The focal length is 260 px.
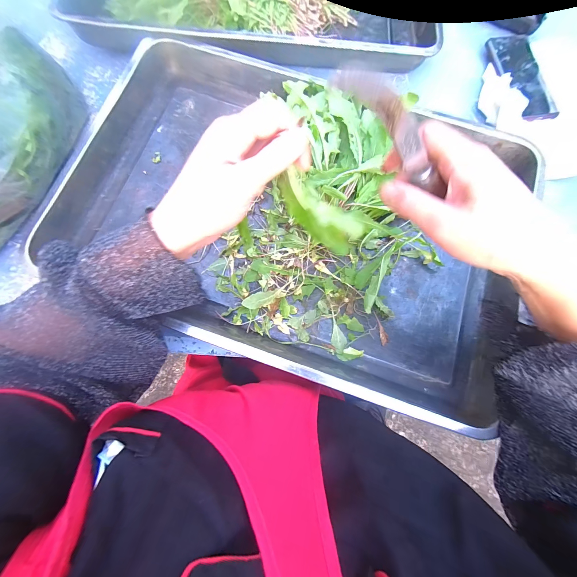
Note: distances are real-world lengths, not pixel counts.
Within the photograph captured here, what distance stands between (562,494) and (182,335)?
387 millimetres

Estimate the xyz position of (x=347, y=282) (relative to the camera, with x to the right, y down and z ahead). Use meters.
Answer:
(0.076, -0.008, 0.341)

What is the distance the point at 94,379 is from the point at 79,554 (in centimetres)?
13.7

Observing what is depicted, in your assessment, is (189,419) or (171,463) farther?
(189,419)

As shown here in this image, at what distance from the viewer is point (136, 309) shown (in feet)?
0.74

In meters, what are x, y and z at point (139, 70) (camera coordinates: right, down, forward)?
(-0.216, -0.317, 0.379)

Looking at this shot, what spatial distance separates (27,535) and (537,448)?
0.38 meters

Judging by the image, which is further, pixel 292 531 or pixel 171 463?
pixel 171 463

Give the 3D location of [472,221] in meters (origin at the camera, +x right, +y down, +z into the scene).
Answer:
(0.117, -0.043, 0.165)

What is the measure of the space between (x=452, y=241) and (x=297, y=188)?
0.12 metres

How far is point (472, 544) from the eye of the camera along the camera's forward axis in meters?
0.16

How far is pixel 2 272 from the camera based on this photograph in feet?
1.20

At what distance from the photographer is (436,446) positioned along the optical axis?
999 millimetres

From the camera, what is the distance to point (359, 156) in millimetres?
313

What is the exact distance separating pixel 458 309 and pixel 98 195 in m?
0.51

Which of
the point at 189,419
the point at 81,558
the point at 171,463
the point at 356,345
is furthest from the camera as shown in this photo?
the point at 356,345

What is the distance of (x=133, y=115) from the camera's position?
382 millimetres

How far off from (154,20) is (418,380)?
0.61 m

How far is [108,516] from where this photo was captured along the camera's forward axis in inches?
6.12

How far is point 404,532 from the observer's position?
0.16 meters

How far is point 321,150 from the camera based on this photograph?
12.41 inches

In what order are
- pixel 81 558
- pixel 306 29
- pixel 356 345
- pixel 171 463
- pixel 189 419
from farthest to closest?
pixel 306 29
pixel 356 345
pixel 189 419
pixel 171 463
pixel 81 558

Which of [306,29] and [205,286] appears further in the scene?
[306,29]
